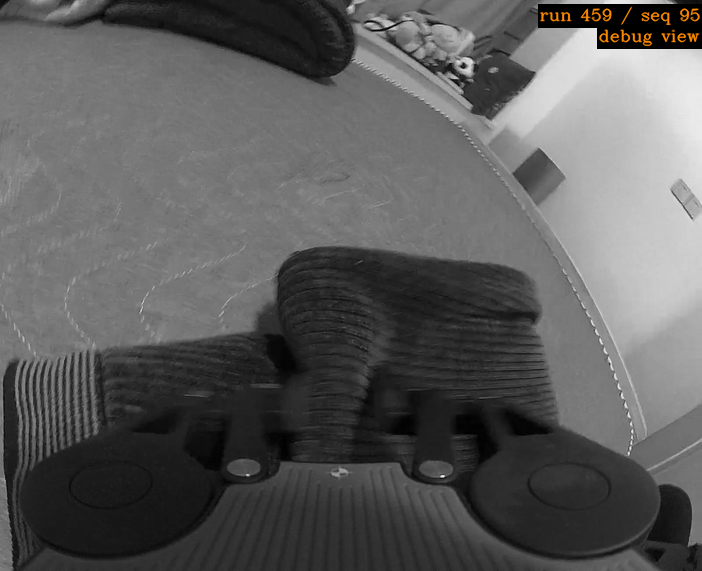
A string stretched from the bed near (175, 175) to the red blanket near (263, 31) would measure 20.1 inches.
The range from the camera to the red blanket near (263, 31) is 19.5 inches.
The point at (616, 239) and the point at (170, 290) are 62.6 inches apart.
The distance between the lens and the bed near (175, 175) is 9.2 inches.
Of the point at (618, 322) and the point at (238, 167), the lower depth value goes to the point at (238, 167).
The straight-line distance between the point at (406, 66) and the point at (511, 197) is 28.0 inches.
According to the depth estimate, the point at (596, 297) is 43.6 inches from the camera.
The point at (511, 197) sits 40.7 inches from the camera.
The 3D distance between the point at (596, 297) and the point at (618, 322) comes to 6.3 inches.
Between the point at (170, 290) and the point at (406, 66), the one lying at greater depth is the point at (406, 66).
